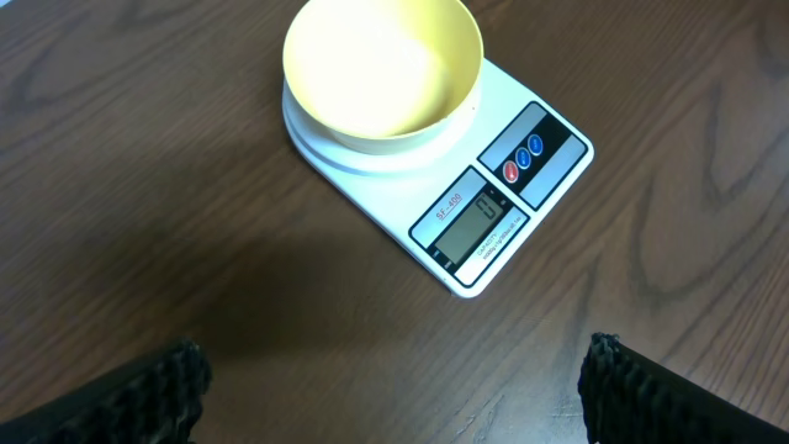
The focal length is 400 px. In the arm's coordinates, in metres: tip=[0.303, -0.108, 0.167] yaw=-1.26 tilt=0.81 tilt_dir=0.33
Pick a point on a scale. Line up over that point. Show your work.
Scale: at (459, 195)
Where the gripper would land: (400, 368)
Offset right in the picture: about 0.039 m
Offset up in the picture: about 0.111 m
Picture right, in the arm's axes = (cos(yaw), sin(yaw)) = (cos(-1.26), sin(-1.26)) = (0.306, -0.952)
Picture up, in the arm's axes = (-sin(yaw), cos(yaw)) = (0.952, 0.306)
Move = offset right * picture right + offset up * picture up = 0.039 * (0.306, -0.952) + 0.111 * (0.952, 0.306) = (0.118, -0.003) m
Goal = tip + move = (0.303, -0.108) + (0.118, -0.003) = (0.421, -0.111) m
Length of the move = sqrt(0.118^2 + (-0.003)^2) = 0.118 m
Lined up before moving (within 0.02 m)? 0.118 >= 0.02, so no
